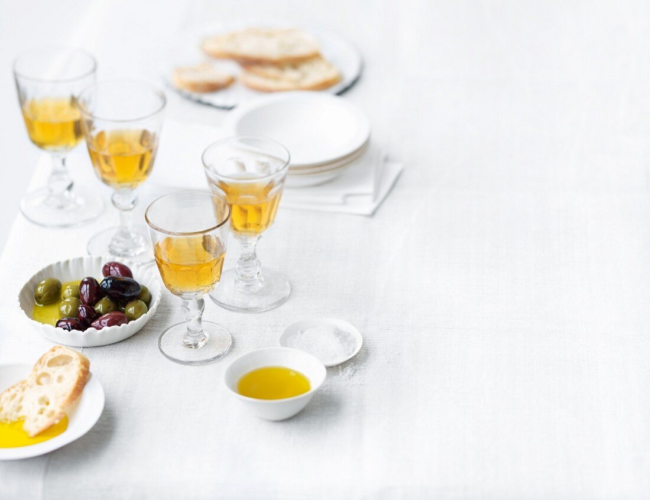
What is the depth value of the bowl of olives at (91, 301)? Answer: 38.0 inches
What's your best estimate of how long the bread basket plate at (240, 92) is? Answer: 9.3 inches
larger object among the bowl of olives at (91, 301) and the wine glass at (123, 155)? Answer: The wine glass
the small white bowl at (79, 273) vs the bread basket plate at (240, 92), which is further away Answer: The bread basket plate
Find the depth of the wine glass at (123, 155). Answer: 40.4 inches
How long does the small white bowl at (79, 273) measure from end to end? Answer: 4.5 inches
